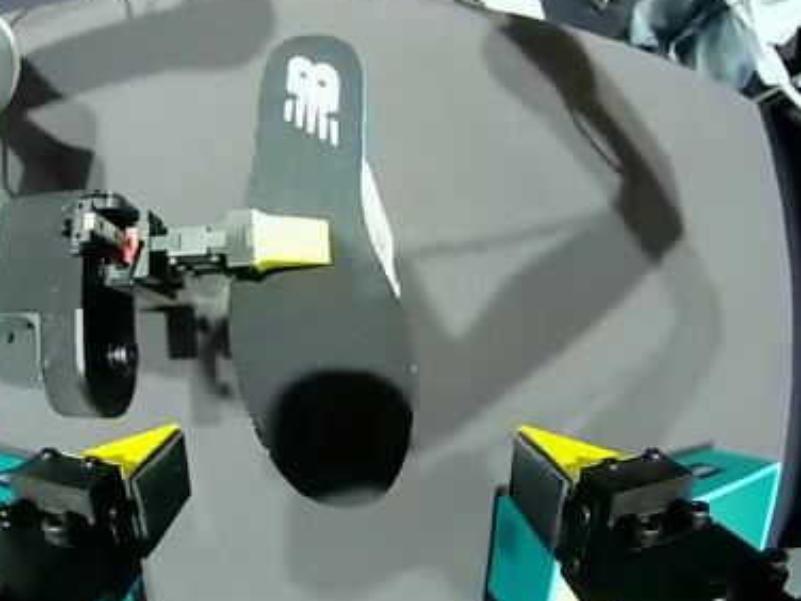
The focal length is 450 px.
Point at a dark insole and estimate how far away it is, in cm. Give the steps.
Pixel: (316, 333)
Edge pixels: (235, 287), (380, 261)
Span in pixels = sqrt((380 - 235)^2 + (287 - 261)^2) = 147 px
Real span ≈ 7.2 cm
Depth = focal length * real span / span in pixels = 450 * 7.2 / 147 = 22.0 cm
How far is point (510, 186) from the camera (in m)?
0.495
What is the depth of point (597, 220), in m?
0.505
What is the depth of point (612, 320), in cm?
48.8
